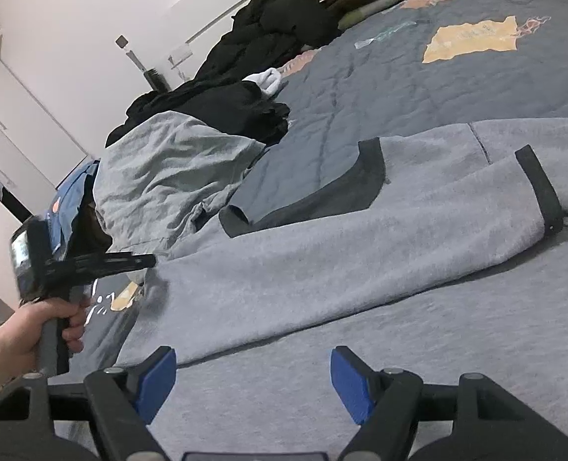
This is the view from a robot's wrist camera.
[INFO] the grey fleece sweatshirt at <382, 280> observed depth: 0.258 meters
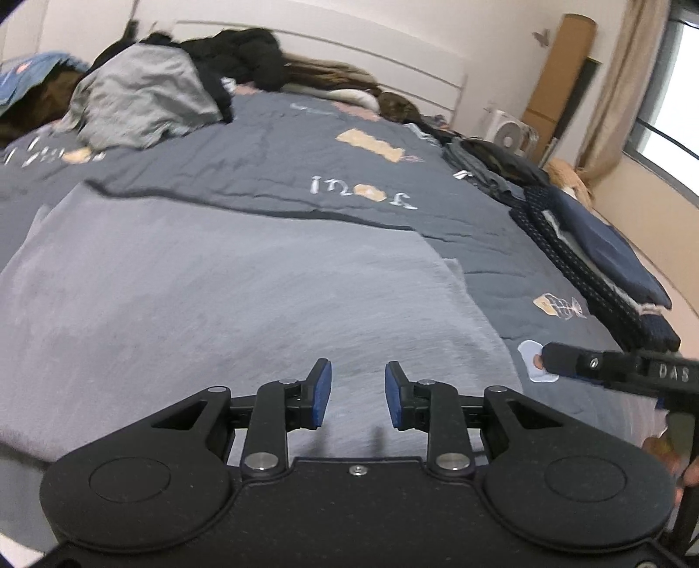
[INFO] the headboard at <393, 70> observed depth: 1.537 meters
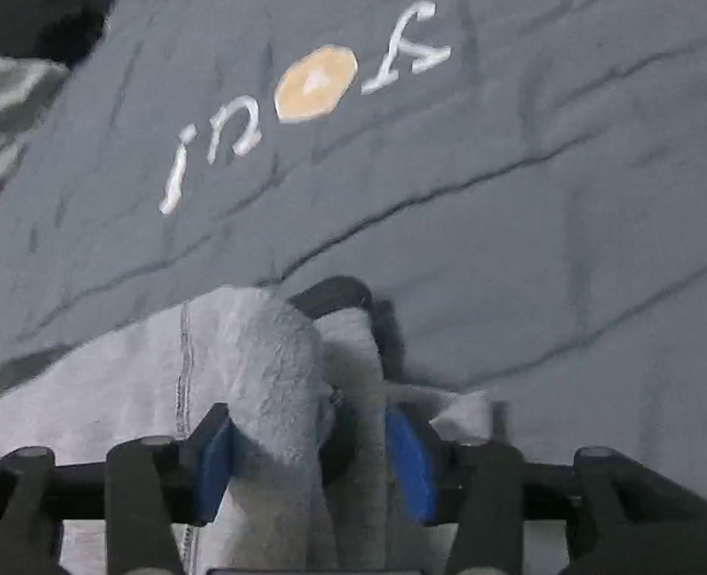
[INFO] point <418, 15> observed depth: 0.316 meters
